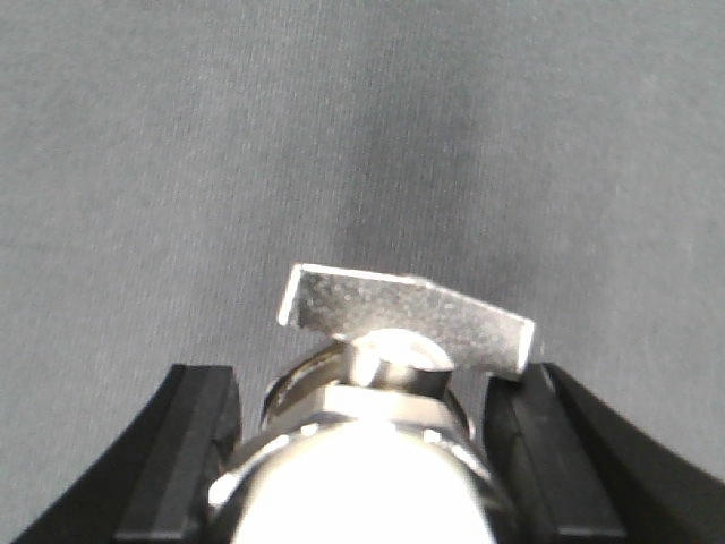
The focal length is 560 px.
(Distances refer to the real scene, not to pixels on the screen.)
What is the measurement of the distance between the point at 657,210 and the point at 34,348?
290mm

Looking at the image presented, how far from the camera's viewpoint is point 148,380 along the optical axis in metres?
0.252

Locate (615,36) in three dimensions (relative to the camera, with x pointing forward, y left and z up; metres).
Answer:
(0.271, -0.122, 0.104)

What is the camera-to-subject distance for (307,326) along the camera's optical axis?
0.101 meters

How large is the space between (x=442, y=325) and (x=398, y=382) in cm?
1.3

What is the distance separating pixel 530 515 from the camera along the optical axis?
0.081m

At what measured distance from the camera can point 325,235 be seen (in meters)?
0.260

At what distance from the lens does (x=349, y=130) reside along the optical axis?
0.265 m

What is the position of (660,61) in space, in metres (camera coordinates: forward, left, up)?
(0.270, -0.143, 0.092)

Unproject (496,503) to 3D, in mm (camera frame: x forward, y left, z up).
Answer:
(84, -20, -37)

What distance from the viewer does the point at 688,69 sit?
10.63 inches

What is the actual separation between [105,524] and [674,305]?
256mm

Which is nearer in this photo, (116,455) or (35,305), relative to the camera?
(116,455)

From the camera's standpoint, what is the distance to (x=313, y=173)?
263mm

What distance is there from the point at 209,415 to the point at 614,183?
0.230m

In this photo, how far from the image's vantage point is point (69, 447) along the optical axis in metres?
0.248

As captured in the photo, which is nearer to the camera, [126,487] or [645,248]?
[126,487]

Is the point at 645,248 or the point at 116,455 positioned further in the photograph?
the point at 645,248

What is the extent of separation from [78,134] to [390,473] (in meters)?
0.246

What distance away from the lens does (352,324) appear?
0.324 ft

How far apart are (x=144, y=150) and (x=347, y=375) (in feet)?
0.671
